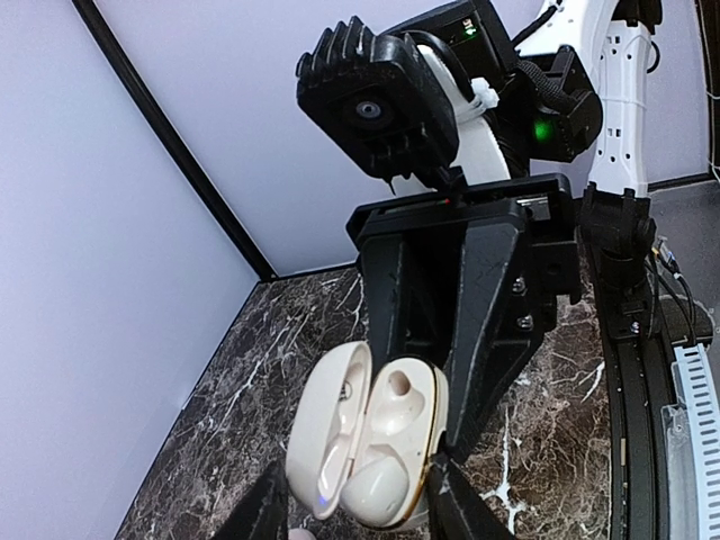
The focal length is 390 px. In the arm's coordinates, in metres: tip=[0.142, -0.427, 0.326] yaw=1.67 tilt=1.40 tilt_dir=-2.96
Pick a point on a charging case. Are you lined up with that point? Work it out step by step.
Charging case: at (363, 441)
Going straight down, the gripper lands at: (360, 475)
Error right in the picture: about 0.002 m
Error up in the picture: about 0.010 m
Picture right, in the arm's axes = (cos(yaw), sin(yaw)) = (cos(1.67), sin(1.67)) = (-0.099, 0.995)
Picture up, in the arm's axes = (-sin(yaw), cos(yaw)) = (-0.995, -0.099)
Move = error right * picture right + error up * picture up = 0.002 * (-0.099, 0.995) + 0.010 * (-0.995, -0.099) = (-0.010, 0.001) m
Target = tip + move = (0.142, -0.427) + (-0.010, 0.001) = (0.132, -0.426) m
Distance to move = sqrt((-0.010)^2 + 0.001^2) = 0.010 m
Lined up (within 0.02 m)? 0.010 < 0.02, so yes
